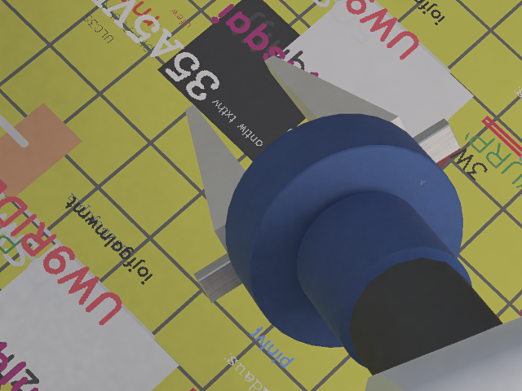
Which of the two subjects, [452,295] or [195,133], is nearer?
[452,295]

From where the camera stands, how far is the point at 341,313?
704mm

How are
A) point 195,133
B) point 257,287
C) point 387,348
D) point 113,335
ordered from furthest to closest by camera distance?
1. point 113,335
2. point 195,133
3. point 257,287
4. point 387,348

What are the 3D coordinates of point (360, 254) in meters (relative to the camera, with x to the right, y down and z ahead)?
(0.034, 0.020, 0.706)

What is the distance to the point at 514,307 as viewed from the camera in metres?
1.00

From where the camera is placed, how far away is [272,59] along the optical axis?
0.87 meters

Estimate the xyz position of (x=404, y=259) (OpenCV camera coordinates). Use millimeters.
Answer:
(49, 22, 700)

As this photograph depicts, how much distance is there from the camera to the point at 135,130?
100.5 centimetres

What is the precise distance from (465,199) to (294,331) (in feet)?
0.92

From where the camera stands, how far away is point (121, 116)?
1006mm

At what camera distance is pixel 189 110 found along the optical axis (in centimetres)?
86.4

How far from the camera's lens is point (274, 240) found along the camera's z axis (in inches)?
29.00

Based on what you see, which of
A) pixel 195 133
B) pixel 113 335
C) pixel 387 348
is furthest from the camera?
pixel 113 335

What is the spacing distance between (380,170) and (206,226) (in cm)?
26.3

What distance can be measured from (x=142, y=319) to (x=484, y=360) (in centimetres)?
35.4

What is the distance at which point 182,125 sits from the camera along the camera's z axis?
39.77 inches

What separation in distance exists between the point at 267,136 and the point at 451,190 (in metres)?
0.27

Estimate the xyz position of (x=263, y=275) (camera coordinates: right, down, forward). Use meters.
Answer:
(0.001, 0.029, 0.742)

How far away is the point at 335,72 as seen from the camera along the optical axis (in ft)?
3.40

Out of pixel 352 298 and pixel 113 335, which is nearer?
pixel 352 298

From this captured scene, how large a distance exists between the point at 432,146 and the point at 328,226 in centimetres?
7.0

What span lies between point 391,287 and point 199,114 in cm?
19.1
